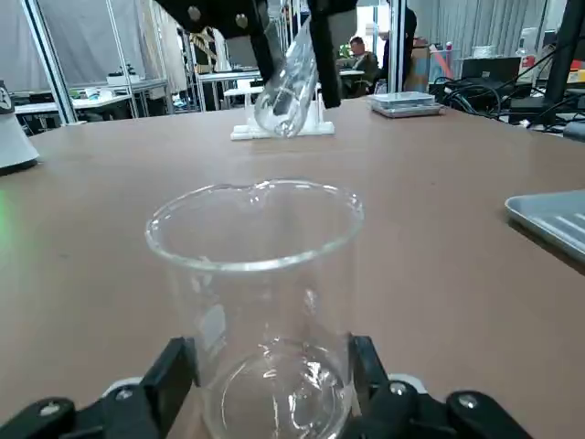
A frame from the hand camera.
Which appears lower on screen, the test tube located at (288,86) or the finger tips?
the finger tips
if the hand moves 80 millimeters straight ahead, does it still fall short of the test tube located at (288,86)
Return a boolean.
true
